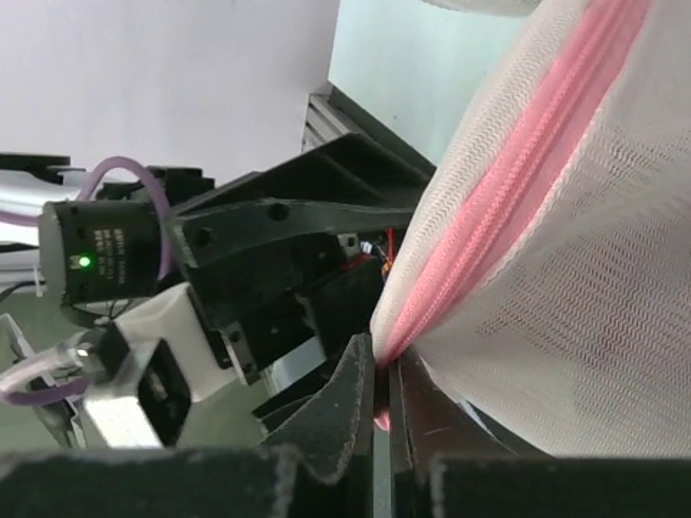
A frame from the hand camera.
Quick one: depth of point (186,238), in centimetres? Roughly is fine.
23 cm

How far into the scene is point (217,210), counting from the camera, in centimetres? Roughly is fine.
23 cm

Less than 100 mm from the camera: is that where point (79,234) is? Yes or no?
No

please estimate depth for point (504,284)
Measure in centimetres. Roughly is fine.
12 cm

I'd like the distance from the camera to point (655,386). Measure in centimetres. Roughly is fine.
13 cm

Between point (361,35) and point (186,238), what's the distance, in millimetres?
532 mm

